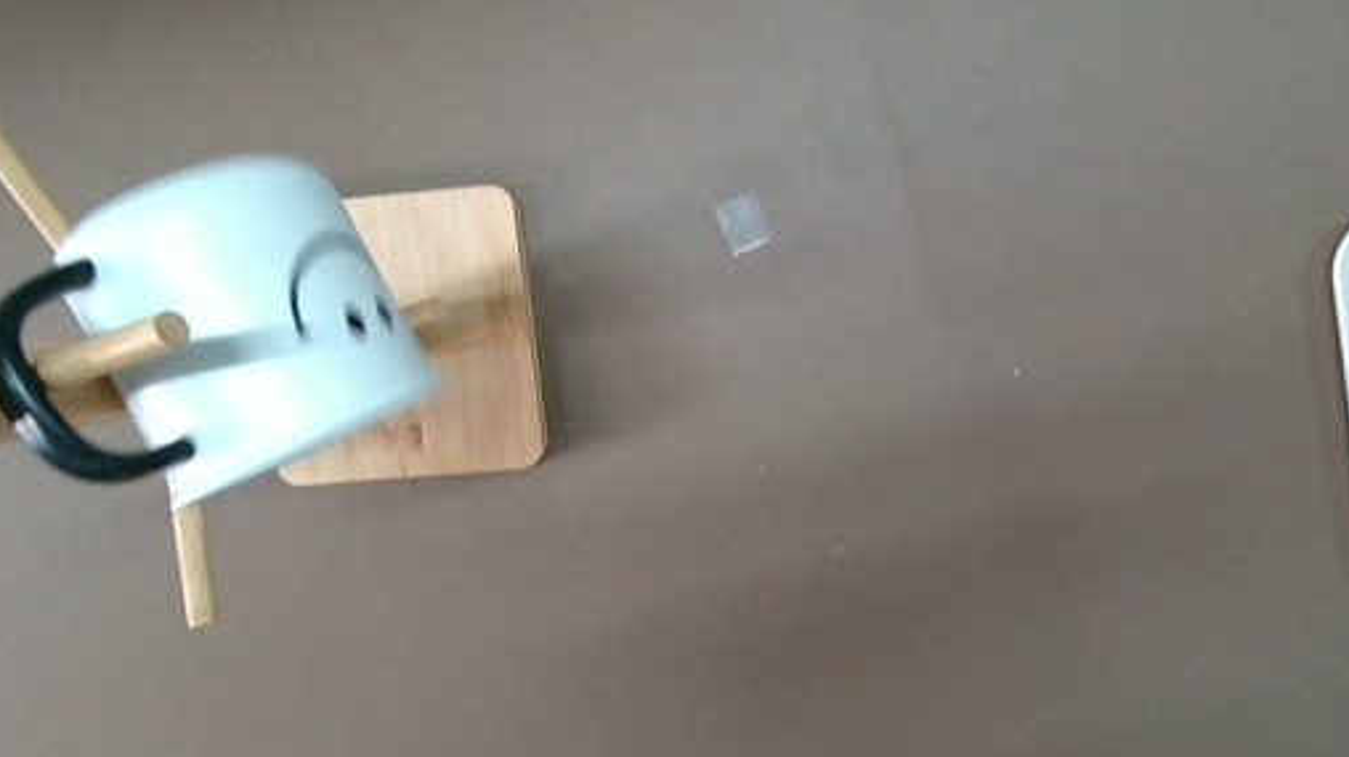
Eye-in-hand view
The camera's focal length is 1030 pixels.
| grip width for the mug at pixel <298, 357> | 11.4 cm |
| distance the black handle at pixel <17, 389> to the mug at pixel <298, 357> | 7.2 cm |
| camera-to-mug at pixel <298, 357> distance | 31.9 cm |
